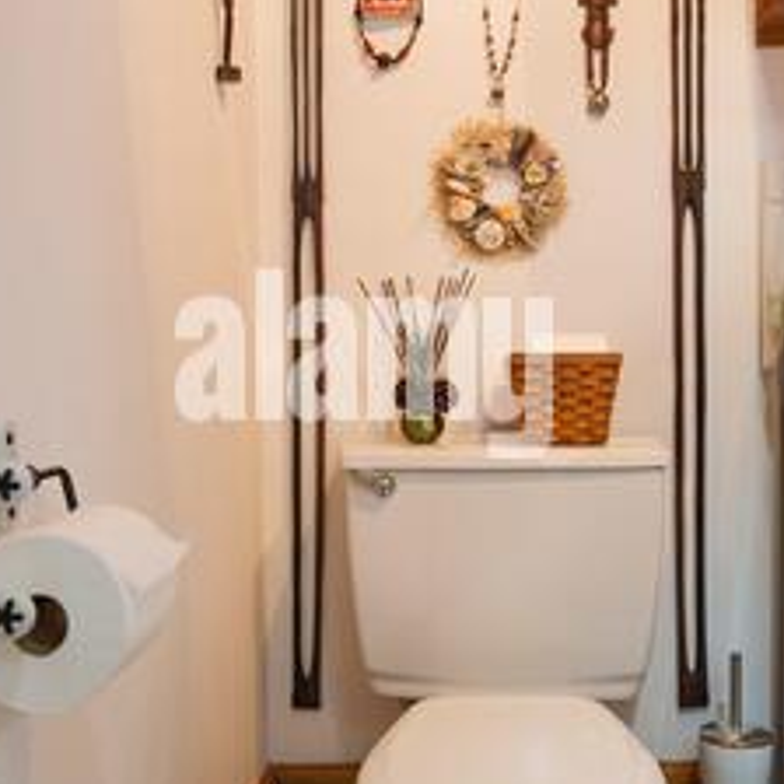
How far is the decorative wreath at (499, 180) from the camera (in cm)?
182.0
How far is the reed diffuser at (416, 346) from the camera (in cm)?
183.7
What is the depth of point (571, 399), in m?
1.672
